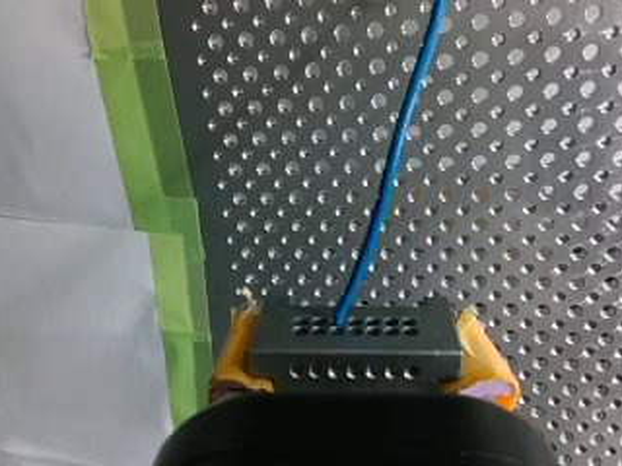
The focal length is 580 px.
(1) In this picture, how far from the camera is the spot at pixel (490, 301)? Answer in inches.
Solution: roughly 15.1 in
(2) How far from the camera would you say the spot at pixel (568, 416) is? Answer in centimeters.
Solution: roughly 40.1 cm
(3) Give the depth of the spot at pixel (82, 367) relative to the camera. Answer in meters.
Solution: roughly 0.504 m
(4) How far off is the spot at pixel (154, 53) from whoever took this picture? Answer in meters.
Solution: roughly 0.384 m
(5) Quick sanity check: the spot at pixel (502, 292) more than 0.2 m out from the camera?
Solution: yes
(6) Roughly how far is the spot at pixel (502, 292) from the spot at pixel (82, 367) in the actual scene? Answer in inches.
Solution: roughly 13.8 in
